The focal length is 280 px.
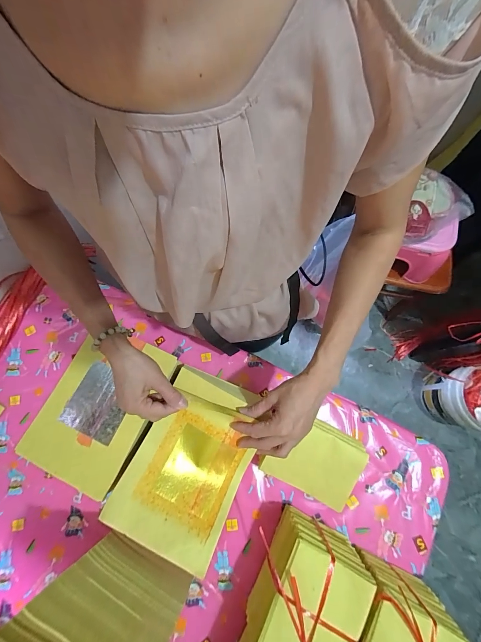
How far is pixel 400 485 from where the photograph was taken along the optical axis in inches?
20.58

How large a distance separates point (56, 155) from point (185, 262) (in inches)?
4.52

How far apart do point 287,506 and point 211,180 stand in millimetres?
554

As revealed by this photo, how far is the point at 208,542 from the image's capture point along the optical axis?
0.38 meters

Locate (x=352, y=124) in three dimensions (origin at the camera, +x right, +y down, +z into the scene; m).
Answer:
(0.075, -0.131, 0.187)

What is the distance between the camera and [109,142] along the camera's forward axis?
0.19m

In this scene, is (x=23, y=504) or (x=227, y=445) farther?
(x=23, y=504)

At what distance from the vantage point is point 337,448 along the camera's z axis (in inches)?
19.33

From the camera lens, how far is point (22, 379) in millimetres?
587

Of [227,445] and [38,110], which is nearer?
[38,110]

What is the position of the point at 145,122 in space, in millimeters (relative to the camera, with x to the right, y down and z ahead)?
(-59, -122, 174)

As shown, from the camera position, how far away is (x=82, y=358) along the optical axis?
1.530ft

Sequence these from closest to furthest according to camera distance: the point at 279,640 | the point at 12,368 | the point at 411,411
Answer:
the point at 279,640 < the point at 12,368 < the point at 411,411

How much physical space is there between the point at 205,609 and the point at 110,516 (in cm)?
28.0

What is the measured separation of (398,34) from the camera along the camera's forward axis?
147 mm

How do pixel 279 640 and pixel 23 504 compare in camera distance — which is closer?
pixel 279 640

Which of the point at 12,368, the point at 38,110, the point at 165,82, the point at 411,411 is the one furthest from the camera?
the point at 411,411

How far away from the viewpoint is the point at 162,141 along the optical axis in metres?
0.18

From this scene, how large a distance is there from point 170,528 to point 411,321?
4.427ft

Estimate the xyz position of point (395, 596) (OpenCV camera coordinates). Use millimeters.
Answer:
(211, 374, 382)

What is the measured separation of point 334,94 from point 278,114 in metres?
0.04

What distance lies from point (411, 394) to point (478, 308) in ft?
1.76

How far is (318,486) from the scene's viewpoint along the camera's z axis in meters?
0.49
